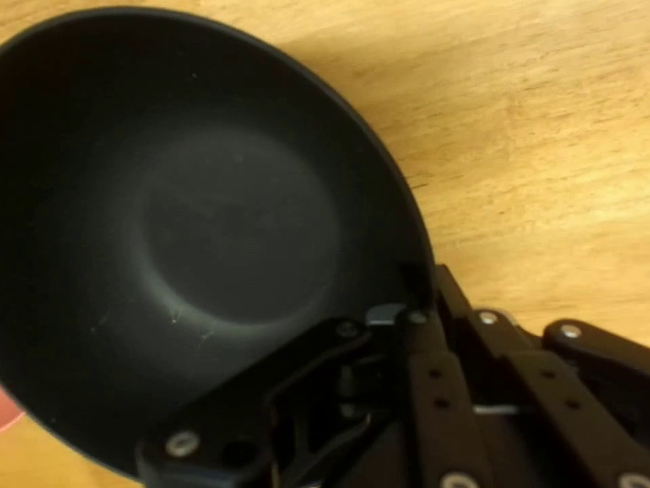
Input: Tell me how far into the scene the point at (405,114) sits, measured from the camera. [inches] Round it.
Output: around 10 in
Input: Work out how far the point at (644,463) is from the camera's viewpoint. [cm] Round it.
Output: around 7 cm
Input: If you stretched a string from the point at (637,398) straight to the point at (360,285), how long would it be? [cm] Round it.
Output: around 12 cm
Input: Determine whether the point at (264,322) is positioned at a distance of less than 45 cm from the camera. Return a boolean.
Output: true
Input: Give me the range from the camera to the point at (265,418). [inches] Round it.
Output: around 4 in
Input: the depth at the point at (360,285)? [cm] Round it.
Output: around 21 cm
